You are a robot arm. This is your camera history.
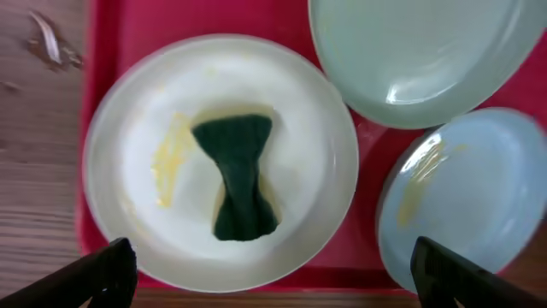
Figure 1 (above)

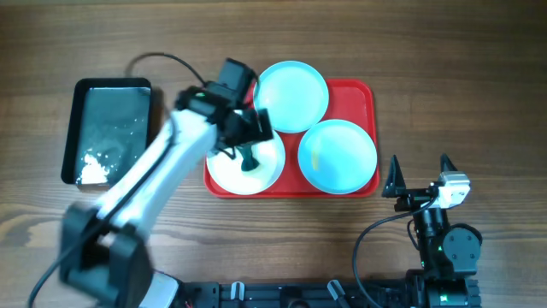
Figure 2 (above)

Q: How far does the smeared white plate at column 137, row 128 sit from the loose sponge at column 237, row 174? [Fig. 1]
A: Approximately 0.074 m
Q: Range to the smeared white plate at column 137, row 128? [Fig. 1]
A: Approximately 0.185 m
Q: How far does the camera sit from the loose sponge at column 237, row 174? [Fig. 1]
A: Approximately 0.182 m
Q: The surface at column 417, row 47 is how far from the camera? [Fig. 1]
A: Approximately 0.212 m
